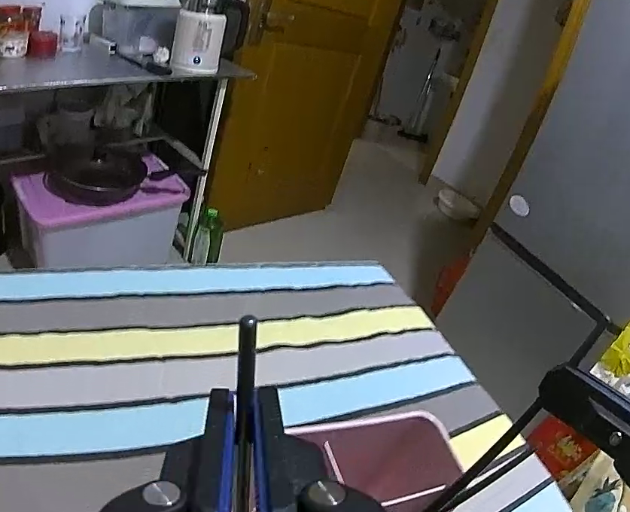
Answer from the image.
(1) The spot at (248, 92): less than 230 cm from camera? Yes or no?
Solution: yes
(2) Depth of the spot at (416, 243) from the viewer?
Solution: about 242.0 cm
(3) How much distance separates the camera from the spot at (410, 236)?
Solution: about 246.7 cm
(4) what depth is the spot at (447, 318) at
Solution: about 139.7 cm
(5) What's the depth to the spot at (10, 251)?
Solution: about 138.4 cm
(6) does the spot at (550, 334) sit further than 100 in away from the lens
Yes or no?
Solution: no
